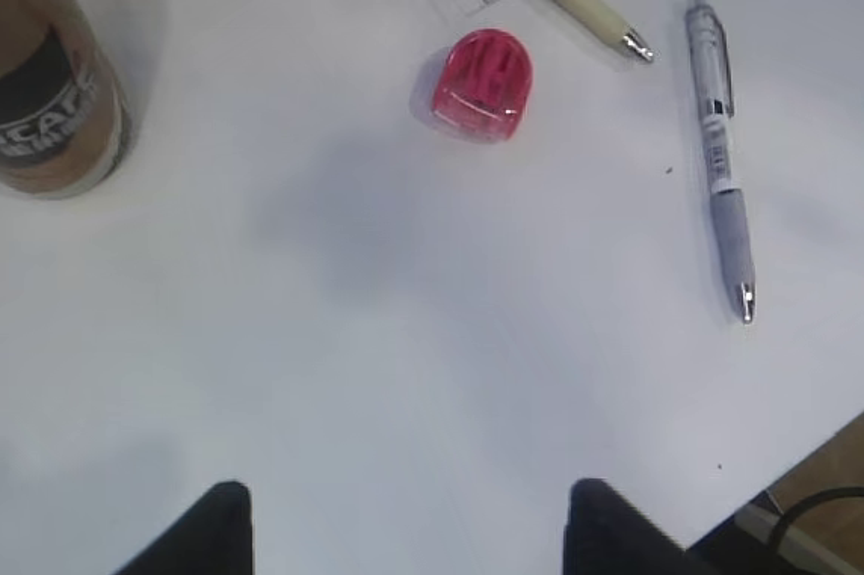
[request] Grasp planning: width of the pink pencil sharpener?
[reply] That'd be about 3.5 cm.
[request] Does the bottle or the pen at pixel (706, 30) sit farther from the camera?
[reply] I'd go with the pen.
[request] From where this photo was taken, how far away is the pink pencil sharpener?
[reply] Roughly 29.8 cm from the viewpoint.
